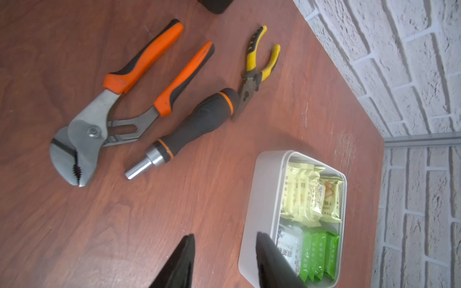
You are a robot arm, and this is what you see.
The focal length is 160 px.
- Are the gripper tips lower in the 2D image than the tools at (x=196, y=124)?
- yes
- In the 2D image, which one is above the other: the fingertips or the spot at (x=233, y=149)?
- the spot at (x=233, y=149)
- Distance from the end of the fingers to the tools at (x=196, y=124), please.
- 11.8 cm
